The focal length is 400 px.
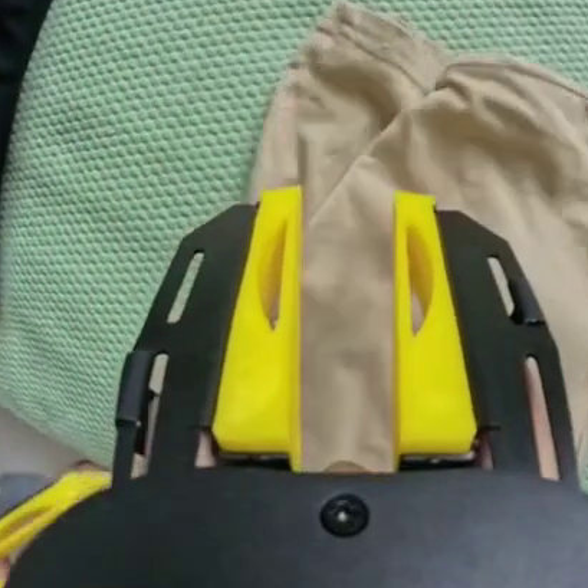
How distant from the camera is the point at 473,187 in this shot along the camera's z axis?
205 mm

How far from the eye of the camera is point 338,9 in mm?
188

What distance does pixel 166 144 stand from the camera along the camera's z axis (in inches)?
8.71

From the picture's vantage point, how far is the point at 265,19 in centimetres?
19.4

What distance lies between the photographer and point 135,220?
23.8 centimetres

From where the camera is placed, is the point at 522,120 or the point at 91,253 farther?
the point at 91,253

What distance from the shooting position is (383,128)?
0.667ft

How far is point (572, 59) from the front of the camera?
6.92 inches

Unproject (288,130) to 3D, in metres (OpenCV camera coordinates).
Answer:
(-0.005, -0.090, 0.209)

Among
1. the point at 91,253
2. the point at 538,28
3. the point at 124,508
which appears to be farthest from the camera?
the point at 91,253

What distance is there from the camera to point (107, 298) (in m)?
0.256

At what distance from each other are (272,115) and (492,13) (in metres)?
0.148

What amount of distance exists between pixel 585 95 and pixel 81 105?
0.322 metres

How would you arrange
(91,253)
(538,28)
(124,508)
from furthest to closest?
(91,253), (538,28), (124,508)

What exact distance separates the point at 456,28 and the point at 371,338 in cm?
19.1

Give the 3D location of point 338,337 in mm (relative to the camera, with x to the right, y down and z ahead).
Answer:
(25, 25, 235)

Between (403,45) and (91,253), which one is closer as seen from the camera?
(403,45)

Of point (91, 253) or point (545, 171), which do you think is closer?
point (545, 171)

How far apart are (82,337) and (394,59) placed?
10.72 inches

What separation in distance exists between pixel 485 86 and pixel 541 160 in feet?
0.183

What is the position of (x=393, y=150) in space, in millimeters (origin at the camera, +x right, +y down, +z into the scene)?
(53, -78, 204)

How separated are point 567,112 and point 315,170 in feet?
0.521

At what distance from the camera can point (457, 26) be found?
18.2cm
